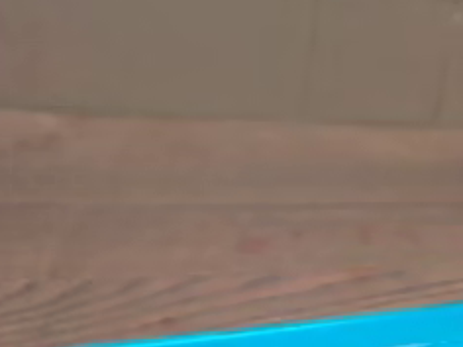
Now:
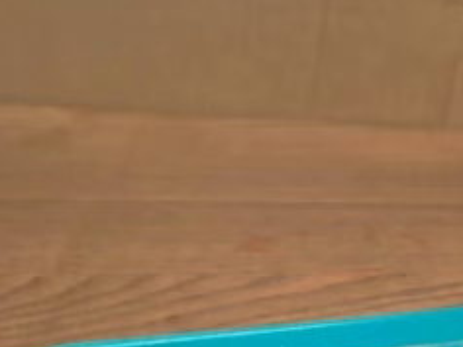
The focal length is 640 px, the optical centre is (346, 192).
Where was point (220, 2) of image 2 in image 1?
[210, 5]
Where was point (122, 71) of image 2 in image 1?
[113, 75]
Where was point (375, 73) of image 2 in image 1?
[367, 73]
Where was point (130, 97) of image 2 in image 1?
[122, 100]
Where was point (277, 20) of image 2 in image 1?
[268, 21]
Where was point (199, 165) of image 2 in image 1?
[192, 168]
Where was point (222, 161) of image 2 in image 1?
[215, 163]
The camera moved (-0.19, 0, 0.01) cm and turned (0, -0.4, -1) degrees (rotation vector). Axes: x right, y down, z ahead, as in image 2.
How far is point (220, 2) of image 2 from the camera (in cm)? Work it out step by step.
Match in image 1: (210, 5)
Lens distortion: small
Without the rotation = (210, 5) rotated by (0, 0.4, 1) degrees = (218, 3)
Disparity in x = 218 − 220 = -2 px, too small to triangulate
Depth by eye ≈ 57.8 cm
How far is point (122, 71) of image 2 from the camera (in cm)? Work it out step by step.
Match in image 1: (113, 75)
Lens distortion: small
Without the rotation = (113, 75) rotated by (0, 0.4, 1) degrees = (120, 71)
Disparity in x = 120 − 122 = -2 px, too small to triangulate
Depth by eye ≈ 58.6 cm
